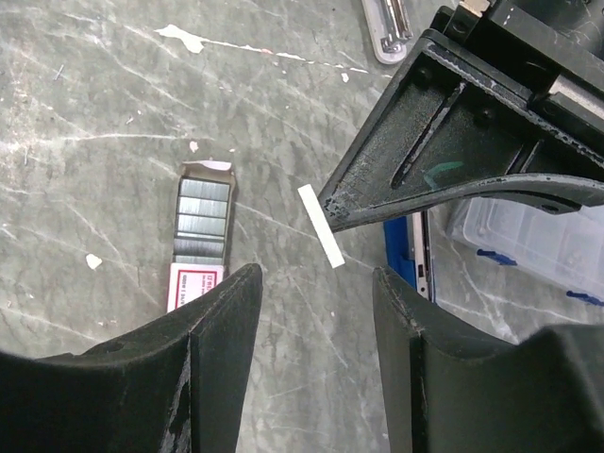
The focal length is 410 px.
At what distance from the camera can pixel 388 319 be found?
0.359ft

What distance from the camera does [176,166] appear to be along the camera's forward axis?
1.018ft

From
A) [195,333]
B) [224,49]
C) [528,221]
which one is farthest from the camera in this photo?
[528,221]

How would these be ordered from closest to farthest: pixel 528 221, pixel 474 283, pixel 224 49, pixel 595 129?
pixel 595 129, pixel 224 49, pixel 528 221, pixel 474 283

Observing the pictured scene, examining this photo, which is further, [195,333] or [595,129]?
[595,129]

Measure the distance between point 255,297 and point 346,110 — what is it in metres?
0.25

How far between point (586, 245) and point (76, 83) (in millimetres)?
451

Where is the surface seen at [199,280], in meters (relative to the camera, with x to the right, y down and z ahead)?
(-0.071, 0.038, 0.293)

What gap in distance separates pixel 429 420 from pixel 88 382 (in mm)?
52

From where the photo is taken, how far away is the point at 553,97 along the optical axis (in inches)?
5.47

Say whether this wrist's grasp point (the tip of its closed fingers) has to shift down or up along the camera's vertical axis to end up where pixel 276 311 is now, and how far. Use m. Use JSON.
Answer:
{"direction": "down", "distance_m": 0.049}

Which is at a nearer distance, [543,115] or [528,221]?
[543,115]

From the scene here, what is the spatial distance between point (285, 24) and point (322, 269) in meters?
0.21

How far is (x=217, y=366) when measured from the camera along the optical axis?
0.321 feet

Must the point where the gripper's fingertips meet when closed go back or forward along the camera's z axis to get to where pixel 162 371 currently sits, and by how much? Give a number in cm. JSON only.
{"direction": "back", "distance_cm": 8.1}

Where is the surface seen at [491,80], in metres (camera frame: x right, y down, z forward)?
(0.072, -0.055, 0.149)

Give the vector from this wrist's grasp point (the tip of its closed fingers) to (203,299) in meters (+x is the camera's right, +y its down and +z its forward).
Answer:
(-0.031, 0.001, -0.039)

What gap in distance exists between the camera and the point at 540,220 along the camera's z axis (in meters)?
0.35

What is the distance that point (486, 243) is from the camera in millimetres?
336

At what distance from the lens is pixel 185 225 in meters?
0.30

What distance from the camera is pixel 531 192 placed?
0.564ft

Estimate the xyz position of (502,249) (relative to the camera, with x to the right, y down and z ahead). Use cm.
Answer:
(17.2, 2.0, 34.0)

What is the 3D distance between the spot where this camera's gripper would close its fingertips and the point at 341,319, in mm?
203

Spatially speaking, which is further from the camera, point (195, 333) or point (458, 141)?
point (458, 141)

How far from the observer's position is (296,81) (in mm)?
339

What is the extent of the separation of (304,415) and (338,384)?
0.04 meters

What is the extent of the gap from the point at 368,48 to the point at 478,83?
9.27 inches
